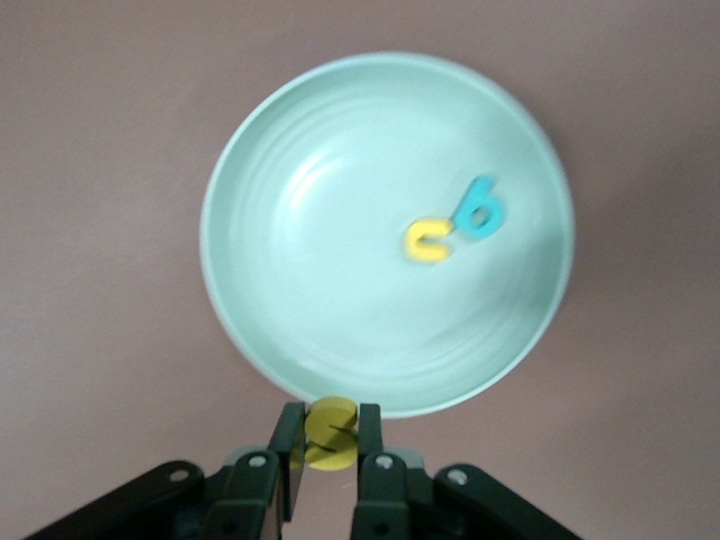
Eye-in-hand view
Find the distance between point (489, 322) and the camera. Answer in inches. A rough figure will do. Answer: 10 inches
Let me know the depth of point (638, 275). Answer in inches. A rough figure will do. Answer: 10 inches
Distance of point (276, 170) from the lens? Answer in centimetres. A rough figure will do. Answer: 25 centimetres
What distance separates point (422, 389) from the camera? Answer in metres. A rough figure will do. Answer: 0.27 metres
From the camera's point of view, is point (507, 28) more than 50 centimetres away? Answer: no
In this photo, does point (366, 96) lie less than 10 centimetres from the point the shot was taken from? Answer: no
